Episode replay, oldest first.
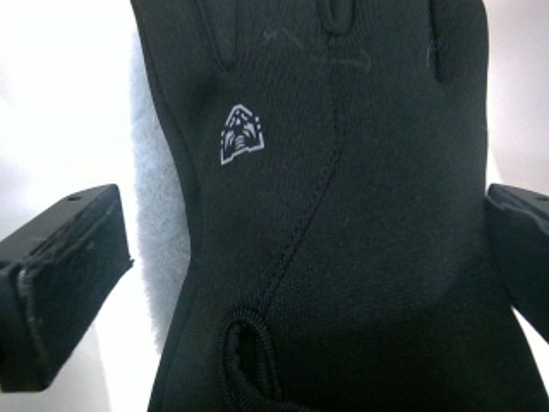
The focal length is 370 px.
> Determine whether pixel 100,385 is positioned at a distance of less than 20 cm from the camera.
yep
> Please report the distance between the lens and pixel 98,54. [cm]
18.8
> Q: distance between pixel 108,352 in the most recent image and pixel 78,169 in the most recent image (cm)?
8.8
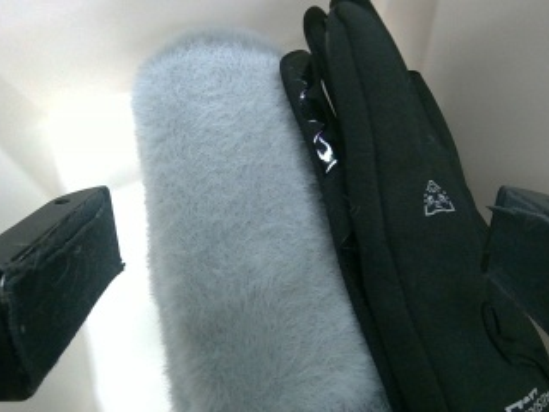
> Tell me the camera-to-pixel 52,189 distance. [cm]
19.6
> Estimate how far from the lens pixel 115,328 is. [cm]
18.3
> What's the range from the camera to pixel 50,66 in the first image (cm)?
18.3
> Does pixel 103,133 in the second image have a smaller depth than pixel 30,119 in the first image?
nope
